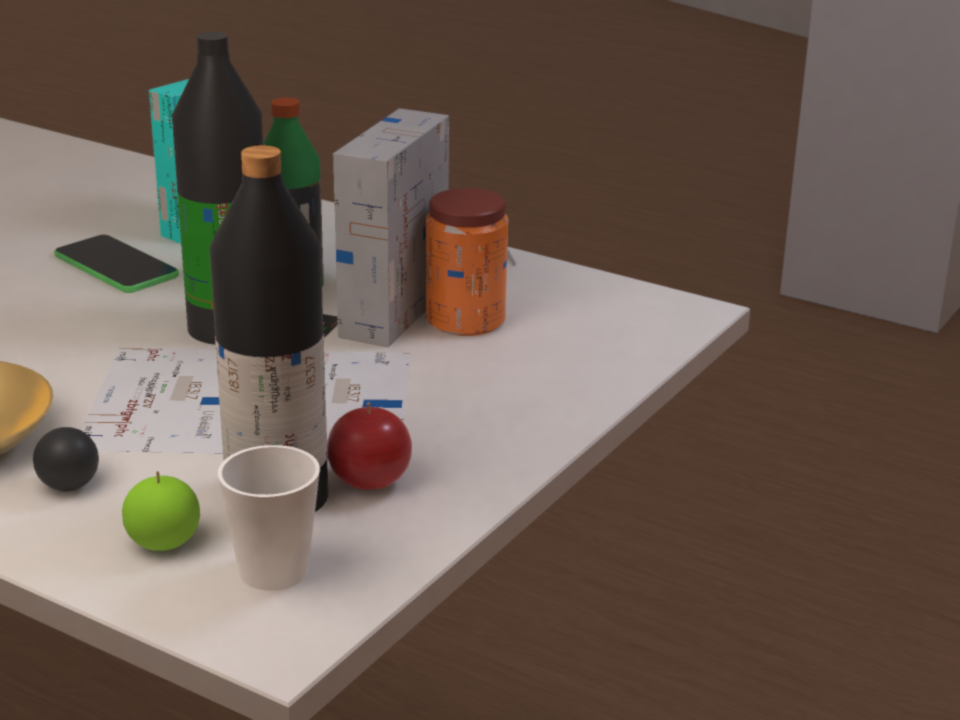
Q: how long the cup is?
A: 0.11m
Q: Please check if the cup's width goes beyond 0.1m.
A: no
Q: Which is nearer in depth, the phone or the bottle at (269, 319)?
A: the bottle
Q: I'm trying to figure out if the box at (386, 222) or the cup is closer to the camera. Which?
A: the cup
